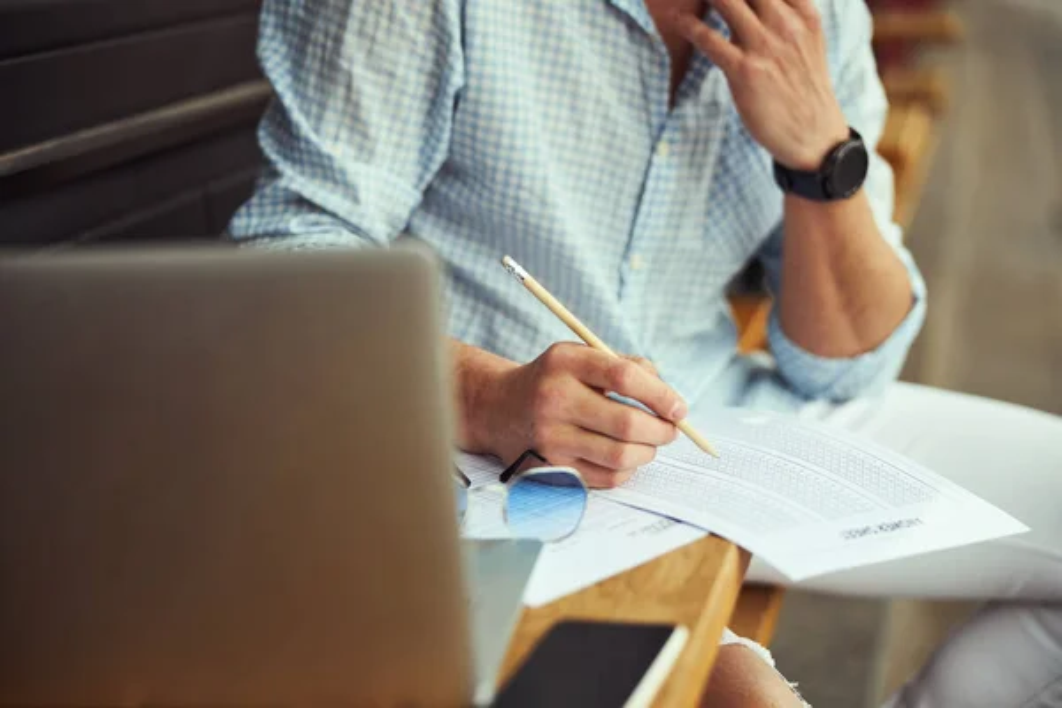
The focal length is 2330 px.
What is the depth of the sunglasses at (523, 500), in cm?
124.7
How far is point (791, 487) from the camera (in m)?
1.270
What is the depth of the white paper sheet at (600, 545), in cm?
120.7
